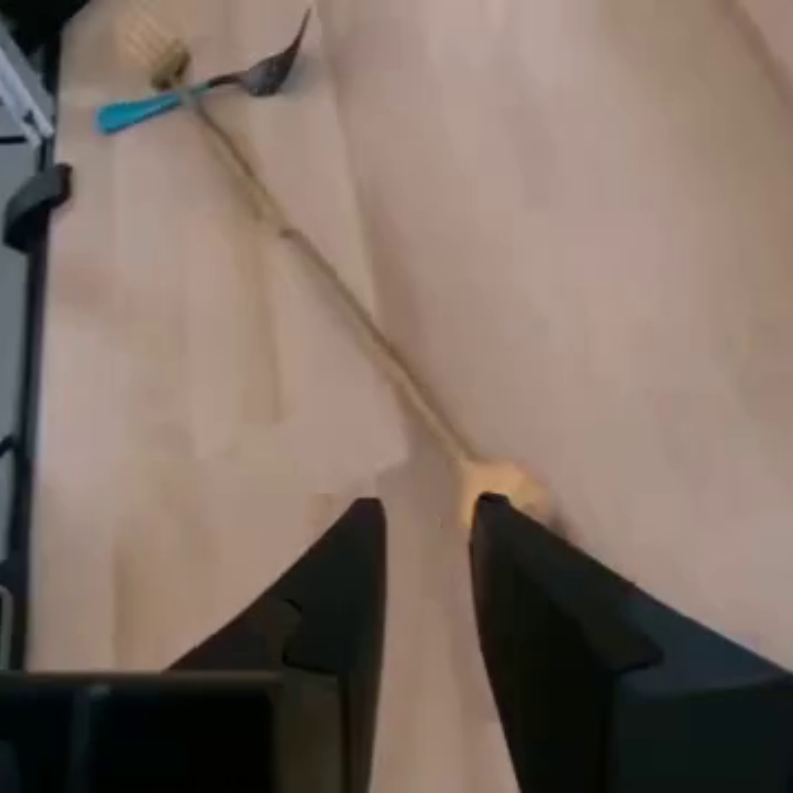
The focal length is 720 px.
What left-right shift would put the TCP in line with the blue-handled utensil at (x=263, y=78)? -> Left by 2.4 inches.
In the wrist image, what vertical offset does the blue-handled utensil at (x=263, y=78) have from the end effector's pointing axis? -> Up by 3.2 inches.
Looking down the gripper's axis, how far ahead of the tips is the blue-handled utensil at (x=263, y=78)? -> ~10.7 inches.
